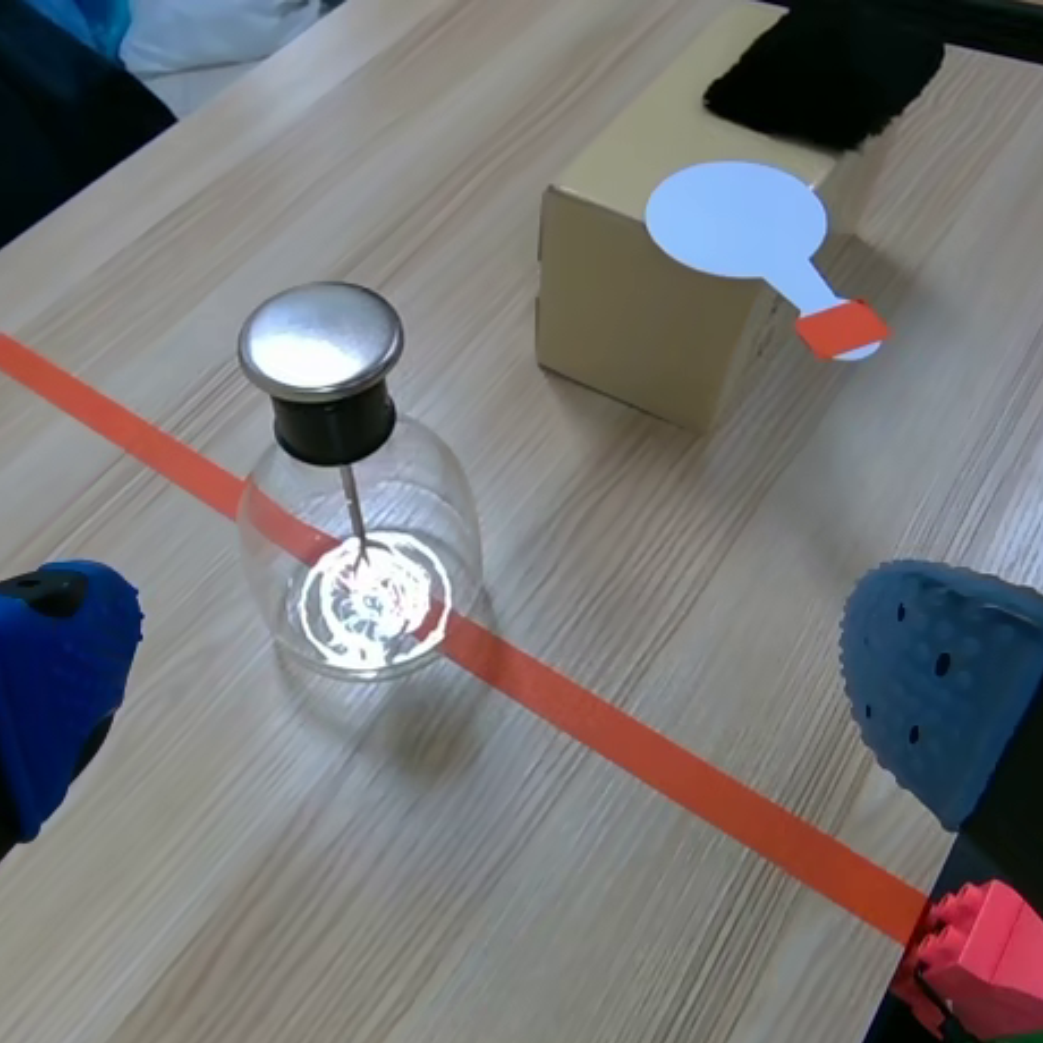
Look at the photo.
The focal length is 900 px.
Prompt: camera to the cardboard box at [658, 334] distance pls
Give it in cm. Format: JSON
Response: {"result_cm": 39.1}

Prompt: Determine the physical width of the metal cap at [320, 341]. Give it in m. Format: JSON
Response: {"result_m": 0.048}

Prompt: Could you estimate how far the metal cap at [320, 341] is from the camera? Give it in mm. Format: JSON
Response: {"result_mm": 262}

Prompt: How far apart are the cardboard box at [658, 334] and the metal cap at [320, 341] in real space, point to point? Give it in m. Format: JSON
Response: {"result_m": 0.190}

